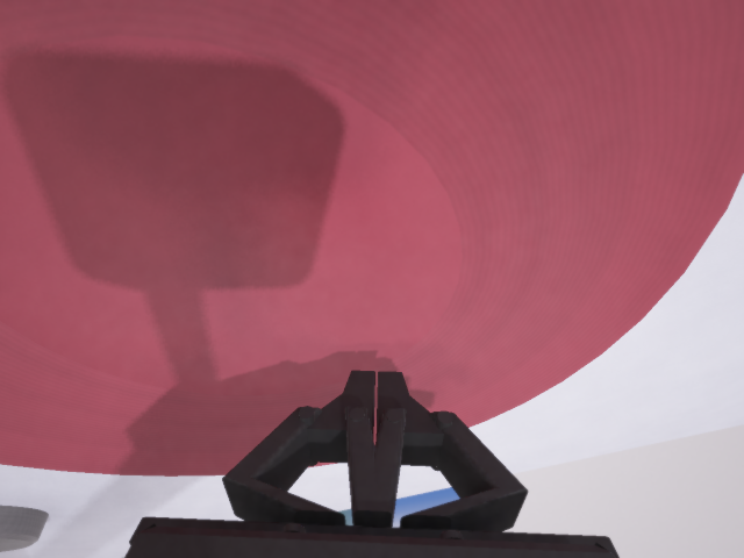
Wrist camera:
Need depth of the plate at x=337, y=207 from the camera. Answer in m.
0.087

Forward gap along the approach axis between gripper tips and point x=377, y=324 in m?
0.015

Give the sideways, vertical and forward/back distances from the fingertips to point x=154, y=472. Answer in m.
left: 0.107 / down: 0.068 / forward: 0.005

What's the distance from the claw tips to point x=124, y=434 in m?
0.118

